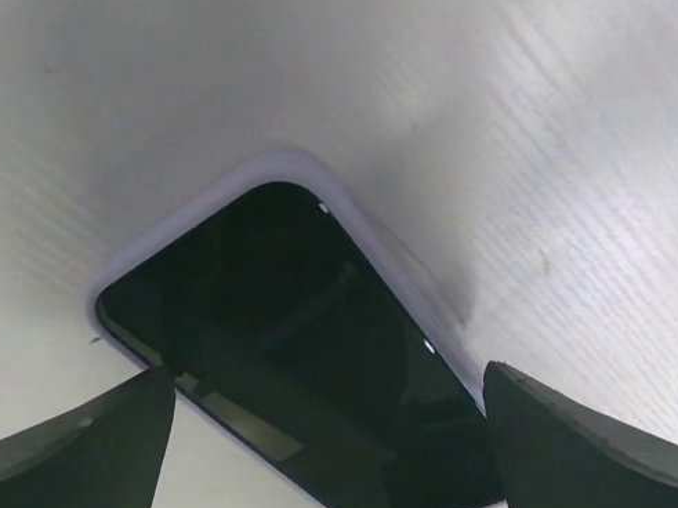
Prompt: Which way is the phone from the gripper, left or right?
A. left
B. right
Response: A

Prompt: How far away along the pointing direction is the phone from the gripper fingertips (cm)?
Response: 0.9 cm

